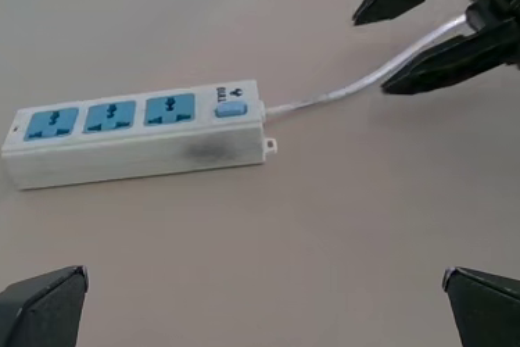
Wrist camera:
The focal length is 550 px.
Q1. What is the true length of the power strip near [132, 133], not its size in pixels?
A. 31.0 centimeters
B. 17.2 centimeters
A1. B

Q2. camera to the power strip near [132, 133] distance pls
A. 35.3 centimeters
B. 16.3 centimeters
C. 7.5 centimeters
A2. A

